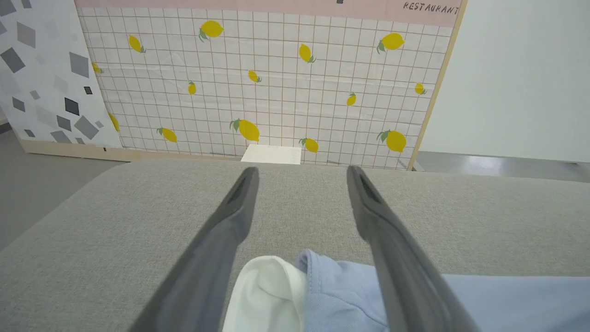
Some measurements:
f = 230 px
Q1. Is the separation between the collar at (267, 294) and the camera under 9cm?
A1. No.

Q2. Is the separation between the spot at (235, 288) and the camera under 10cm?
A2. No.

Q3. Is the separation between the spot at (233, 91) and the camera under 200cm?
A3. Yes.

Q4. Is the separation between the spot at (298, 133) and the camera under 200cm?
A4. Yes.

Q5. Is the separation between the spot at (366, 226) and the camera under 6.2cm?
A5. No.

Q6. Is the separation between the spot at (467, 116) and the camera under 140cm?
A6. Yes.

